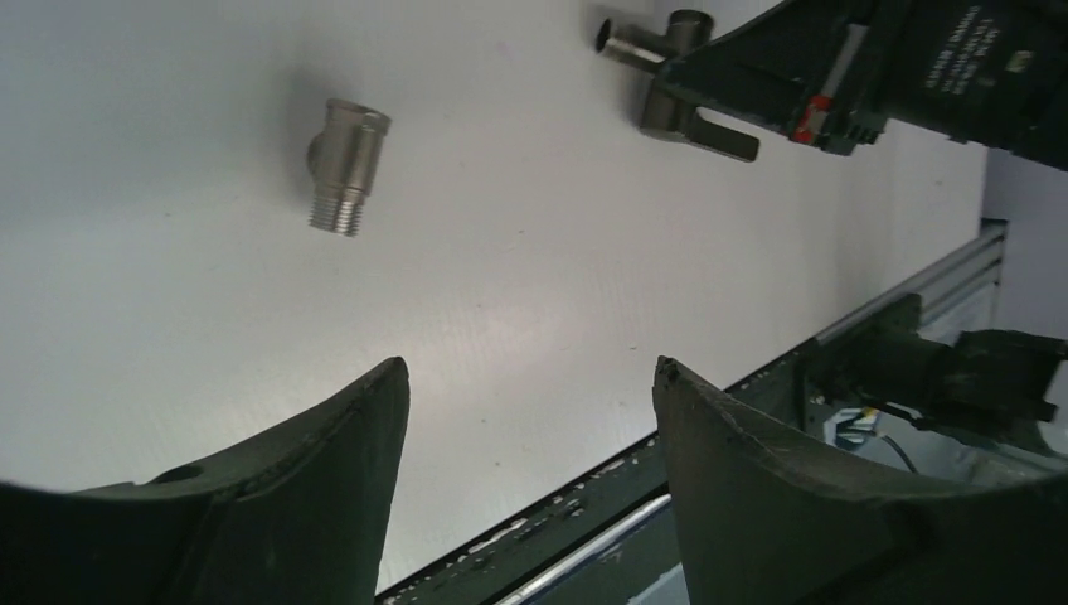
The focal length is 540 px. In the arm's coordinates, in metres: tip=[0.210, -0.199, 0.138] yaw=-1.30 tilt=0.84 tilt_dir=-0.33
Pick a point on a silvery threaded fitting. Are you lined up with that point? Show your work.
Silvery threaded fitting: at (346, 145)
Where the gripper would land if lowered vertically: (386, 291)
Gap right in the picture ~ -0.020 m
Gap up in the picture ~ 0.065 m
Picture right, in the arm's axes = (cos(yaw), sin(yaw)) = (cos(-1.30), sin(-1.30)) = (0.267, -0.964)
Picture up, in the arm's axes = (-sin(yaw), cos(yaw)) = (0.964, 0.267)
Move = gap right * picture right + gap up * picture up = -0.020 * (0.267, -0.964) + 0.065 * (0.964, 0.267) = (0.057, 0.037) m
New position = tip + move = (0.210, -0.199) + (0.057, 0.037) = (0.267, -0.162) m
Distance to move = sqrt(0.057**2 + 0.037**2) = 0.068 m
Lined up (within 0.02 m)? 0.068 >= 0.02, so no
